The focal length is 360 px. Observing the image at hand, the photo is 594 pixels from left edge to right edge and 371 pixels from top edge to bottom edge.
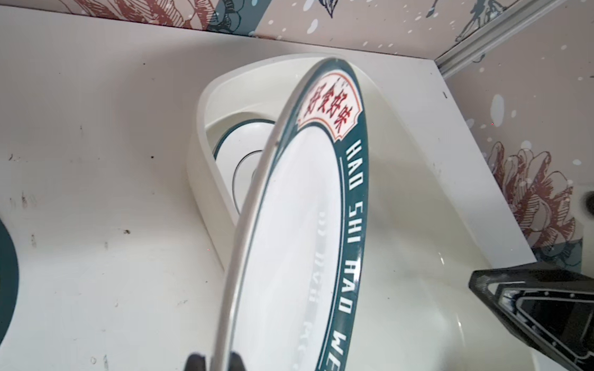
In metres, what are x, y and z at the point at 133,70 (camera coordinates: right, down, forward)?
(-0.199, -0.132, 0.397)

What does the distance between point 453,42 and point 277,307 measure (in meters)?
0.890

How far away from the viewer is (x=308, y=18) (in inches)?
23.92

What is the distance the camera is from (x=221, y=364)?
0.081m

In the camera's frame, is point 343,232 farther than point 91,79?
No

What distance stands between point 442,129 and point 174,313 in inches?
26.23

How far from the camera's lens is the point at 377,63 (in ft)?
2.522

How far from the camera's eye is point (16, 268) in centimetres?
24.8

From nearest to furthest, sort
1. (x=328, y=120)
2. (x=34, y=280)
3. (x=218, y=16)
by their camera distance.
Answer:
1. (x=328, y=120)
2. (x=34, y=280)
3. (x=218, y=16)

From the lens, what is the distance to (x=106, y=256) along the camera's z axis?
1.020 feet

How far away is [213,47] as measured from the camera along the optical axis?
1.621 feet

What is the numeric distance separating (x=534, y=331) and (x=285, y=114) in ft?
0.968

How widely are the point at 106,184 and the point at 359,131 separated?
25.9cm

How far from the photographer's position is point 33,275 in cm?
26.7

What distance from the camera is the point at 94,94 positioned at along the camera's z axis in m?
0.355

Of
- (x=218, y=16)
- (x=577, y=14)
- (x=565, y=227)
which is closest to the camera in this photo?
(x=218, y=16)

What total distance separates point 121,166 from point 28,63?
0.468ft

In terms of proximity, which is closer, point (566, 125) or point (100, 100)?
point (100, 100)

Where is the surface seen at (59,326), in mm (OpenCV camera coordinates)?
(-199, 113, 269)

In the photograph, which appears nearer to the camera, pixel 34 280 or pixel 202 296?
pixel 34 280

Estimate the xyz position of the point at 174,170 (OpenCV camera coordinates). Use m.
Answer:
(-0.140, -0.016, 0.387)

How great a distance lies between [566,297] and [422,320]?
0.240 metres

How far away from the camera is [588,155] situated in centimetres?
81.4
